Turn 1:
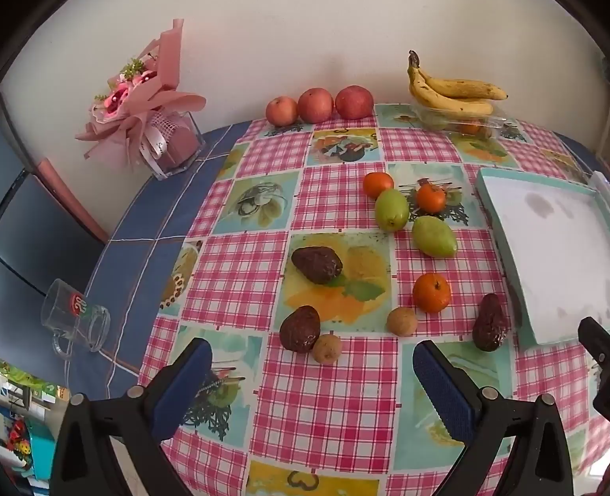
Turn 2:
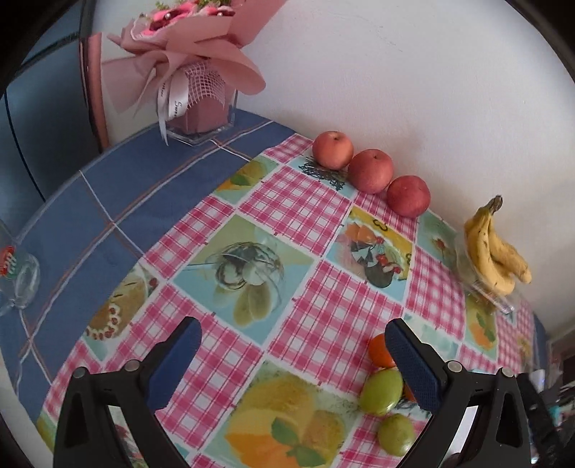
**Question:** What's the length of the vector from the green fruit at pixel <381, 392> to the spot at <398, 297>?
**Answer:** 12.7 centimetres

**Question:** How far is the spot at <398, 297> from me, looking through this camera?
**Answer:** Maybe 25.2 centimetres.

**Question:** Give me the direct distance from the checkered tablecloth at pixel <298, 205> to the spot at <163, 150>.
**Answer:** Best guess: 26.7 centimetres.

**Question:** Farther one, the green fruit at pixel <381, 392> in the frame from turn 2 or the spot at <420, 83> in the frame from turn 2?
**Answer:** The spot at <420, 83> in the frame from turn 2, by depth.

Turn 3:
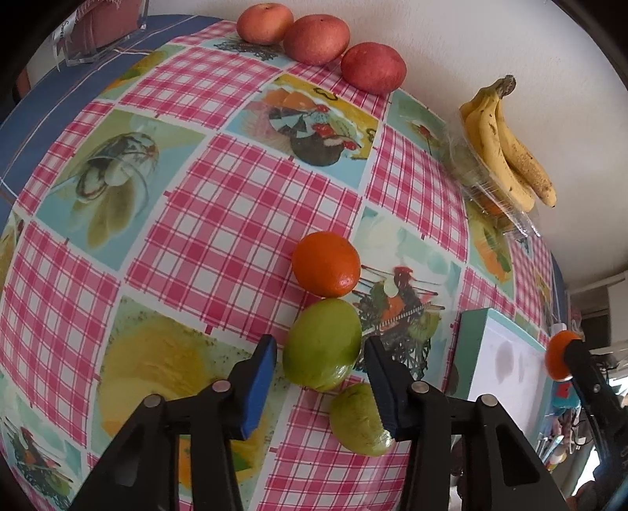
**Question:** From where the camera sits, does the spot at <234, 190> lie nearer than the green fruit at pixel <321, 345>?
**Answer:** nope

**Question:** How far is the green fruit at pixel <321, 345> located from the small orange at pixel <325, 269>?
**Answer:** The distance is about 3.9 centimetres.

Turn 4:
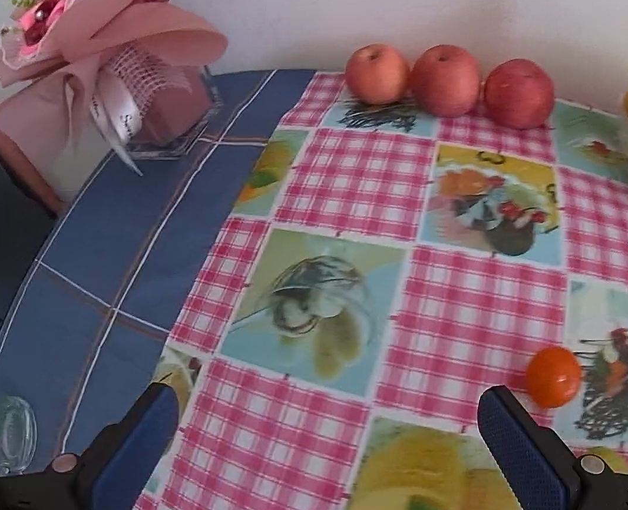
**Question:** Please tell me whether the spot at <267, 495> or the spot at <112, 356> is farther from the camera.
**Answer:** The spot at <112, 356> is more distant.

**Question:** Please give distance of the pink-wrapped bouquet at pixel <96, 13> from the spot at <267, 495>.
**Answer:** It's about 38.4 centimetres.

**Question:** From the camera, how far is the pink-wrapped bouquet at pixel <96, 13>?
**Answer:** I'd say 20.5 centimetres.

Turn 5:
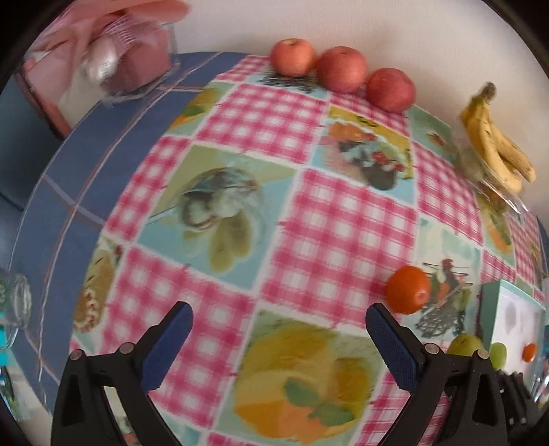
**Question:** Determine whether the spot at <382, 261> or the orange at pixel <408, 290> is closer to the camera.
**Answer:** The nearer one is the orange at pixel <408, 290>.

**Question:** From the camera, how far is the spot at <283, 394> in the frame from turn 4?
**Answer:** Somewhere near 23.2 centimetres.

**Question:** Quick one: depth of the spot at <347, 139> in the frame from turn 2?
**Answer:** Around 33.3 centimetres.

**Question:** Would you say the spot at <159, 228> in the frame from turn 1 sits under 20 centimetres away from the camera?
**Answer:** nope

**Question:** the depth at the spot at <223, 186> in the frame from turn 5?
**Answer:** Maybe 17.9 centimetres.

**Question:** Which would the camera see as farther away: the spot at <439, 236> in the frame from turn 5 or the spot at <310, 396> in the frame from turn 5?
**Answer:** The spot at <439, 236> in the frame from turn 5 is further away.

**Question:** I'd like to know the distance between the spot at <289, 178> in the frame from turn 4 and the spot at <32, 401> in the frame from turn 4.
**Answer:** I'd say 35.8 centimetres.

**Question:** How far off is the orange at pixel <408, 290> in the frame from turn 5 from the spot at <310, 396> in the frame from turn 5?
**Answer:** Just about 11.0 centimetres.

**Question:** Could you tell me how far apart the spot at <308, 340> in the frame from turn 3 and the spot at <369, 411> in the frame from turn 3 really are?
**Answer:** Roughly 5.2 centimetres.

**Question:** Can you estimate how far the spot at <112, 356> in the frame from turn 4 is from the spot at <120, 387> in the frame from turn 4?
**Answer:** Roughly 3.3 centimetres.

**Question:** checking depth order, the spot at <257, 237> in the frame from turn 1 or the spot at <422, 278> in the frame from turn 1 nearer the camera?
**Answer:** Should be the spot at <422, 278> in the frame from turn 1.

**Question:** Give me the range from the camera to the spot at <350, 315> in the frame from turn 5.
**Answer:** The depth is 15.1 centimetres.

